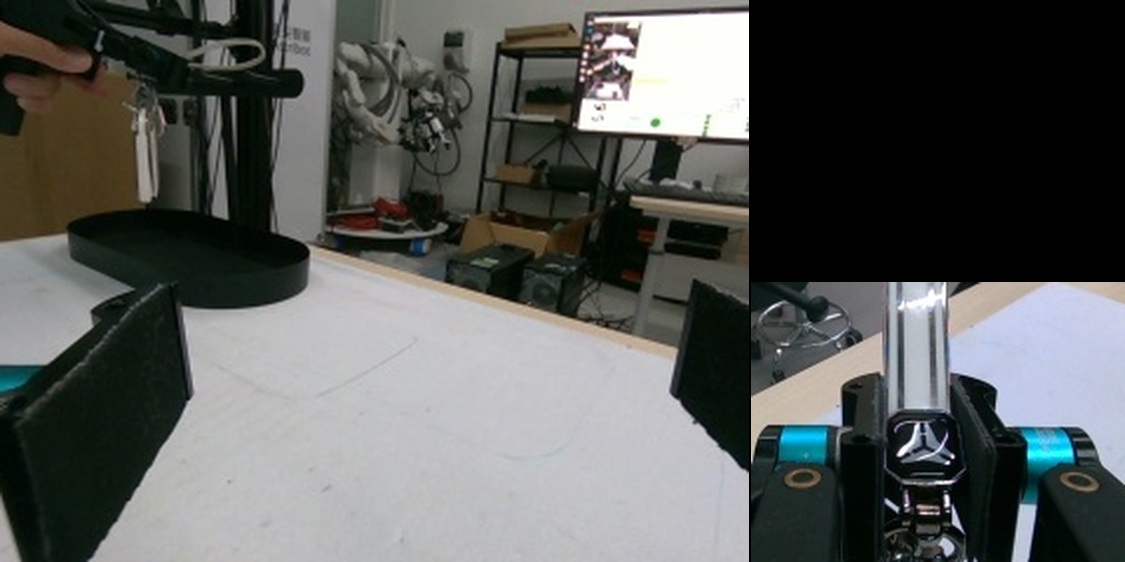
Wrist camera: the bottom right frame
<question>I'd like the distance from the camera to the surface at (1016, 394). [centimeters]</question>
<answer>42.2 cm</answer>
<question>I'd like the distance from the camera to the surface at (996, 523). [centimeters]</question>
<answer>8.4 cm</answer>
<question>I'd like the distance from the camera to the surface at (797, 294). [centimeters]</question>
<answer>14.5 cm</answer>
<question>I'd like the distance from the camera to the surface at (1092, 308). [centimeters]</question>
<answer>56.6 cm</answer>
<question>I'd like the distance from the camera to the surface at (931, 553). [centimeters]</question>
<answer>8.7 cm</answer>
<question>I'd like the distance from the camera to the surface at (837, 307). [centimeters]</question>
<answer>162.4 cm</answer>
